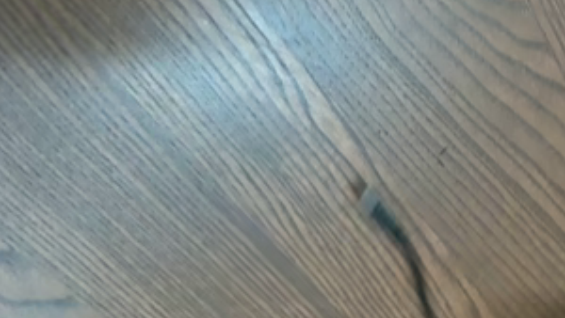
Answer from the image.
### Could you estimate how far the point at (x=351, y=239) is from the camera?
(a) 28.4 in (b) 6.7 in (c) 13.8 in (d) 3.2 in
c

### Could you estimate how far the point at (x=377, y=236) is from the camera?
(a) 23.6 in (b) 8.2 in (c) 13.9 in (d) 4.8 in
c

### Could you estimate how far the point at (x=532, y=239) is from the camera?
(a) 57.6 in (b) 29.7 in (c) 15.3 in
c

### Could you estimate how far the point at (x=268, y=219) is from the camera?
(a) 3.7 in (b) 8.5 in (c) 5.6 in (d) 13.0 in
d

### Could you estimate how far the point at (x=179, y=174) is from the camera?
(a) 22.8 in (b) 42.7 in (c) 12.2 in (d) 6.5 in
c

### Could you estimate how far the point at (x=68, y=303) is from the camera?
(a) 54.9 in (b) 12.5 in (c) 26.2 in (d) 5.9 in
b

